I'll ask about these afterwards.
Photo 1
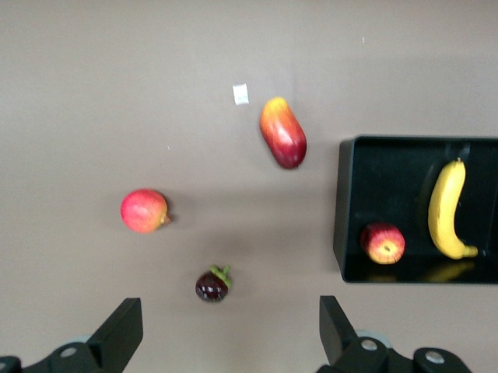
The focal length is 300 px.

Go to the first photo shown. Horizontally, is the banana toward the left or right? right
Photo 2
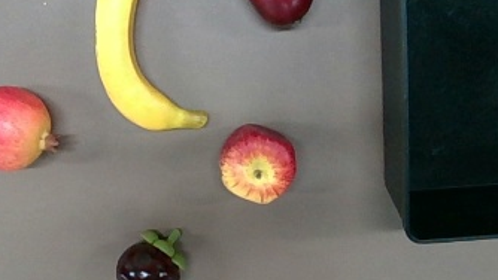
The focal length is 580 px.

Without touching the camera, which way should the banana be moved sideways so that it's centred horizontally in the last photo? right
